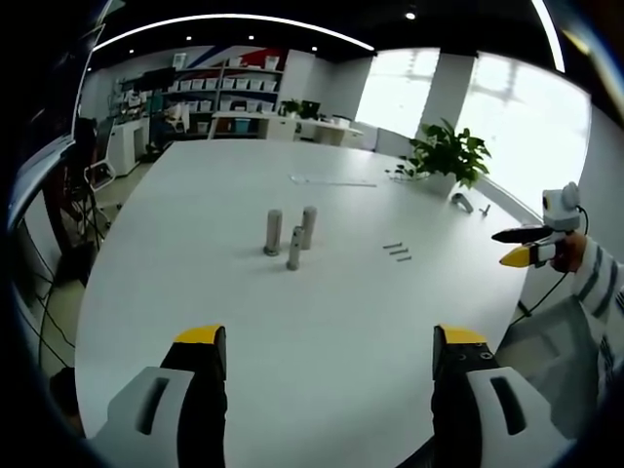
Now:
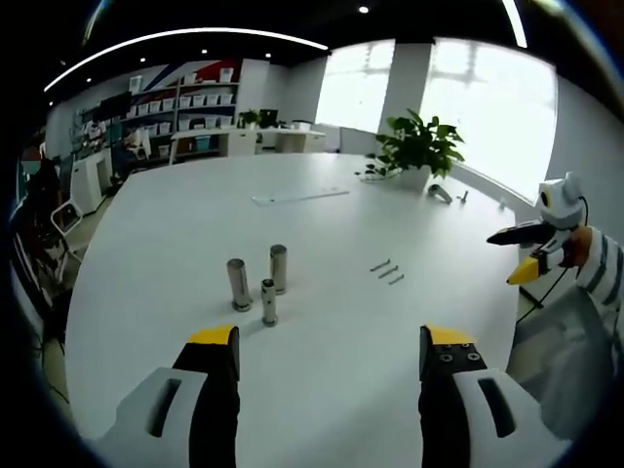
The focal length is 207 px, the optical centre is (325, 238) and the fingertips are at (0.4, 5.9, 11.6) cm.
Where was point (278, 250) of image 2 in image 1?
[310, 210]
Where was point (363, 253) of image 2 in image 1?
[380, 234]
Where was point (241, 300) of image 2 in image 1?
[272, 247]
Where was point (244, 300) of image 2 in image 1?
[274, 247]
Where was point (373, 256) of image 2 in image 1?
[388, 238]
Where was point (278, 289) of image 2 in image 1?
[303, 245]
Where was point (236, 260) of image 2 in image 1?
[275, 211]
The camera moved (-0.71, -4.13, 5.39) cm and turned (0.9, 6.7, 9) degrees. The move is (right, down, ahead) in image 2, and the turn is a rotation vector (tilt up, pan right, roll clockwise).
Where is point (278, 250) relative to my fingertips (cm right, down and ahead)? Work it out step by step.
Same point in image 1: (310, 210)
Lens distortion: small
Without the rotation = (310, 210) rotated by (-0.9, -6.7, -9) degrees = (281, 218)
Shift in y = 218 − 250 = -32 px
Pixels from centre = 218 − 238 = -20 px
Depth = (focal length × move down − pixels from centre × move ahead) ÷ shift = (207 × (-4.13) − (-20) × 5.39) ÷ (-32) = (-854.91 − (-107.8)) ÷ (-32) = -747.11 ÷ (-32) = 23.3 cm
Right of the camera ≈ -5.5 cm
Down from the camera ≈ 1.3 cm
Offset = (right, down, depth) − fingertips = (-5.5, 1.3, 23.3) − (0.4, 5.9, 11.6) = (-5.9, -4.6, 11.7) cm
Between the fingers? no
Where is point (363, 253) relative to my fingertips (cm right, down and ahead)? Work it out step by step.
Same point in image 1: (380, 234)
Lens distortion: small
Without the rotation = (380, 234) rotated by (-0.9, -6.7, -9) degrees = (354, 231)
Shift in y = 231 − 253 = -22 px
Pixels from centre = 231 − 238 = -7 px
Depth = (focal length × move down − pixels from centre × move ahead) ÷ shift = (207 × (-4.13) − (-7) × 5.39) ÷ (-22) = (-854.91 − (-37.73)) ÷ (-22) = -817.18 ÷ (-22) = 37.1 cm
Right of the camera = (x − centre x) × depth ÷ focal length = (363 − 325) × 37.1 ÷ 207 = 6.8 cm
Down from the camera = (y − centre y) × depth ÷ focal length = (253 − 238) × 37.1 ÷ 207 = 2.7 cm
Offset = (right, down, depth) − fingertips = (6.8, 2.7, 37.1) − (0.4, 5.9, 11.6) = (6.4, -3.2, 25.5) cm
Between the fingers? no
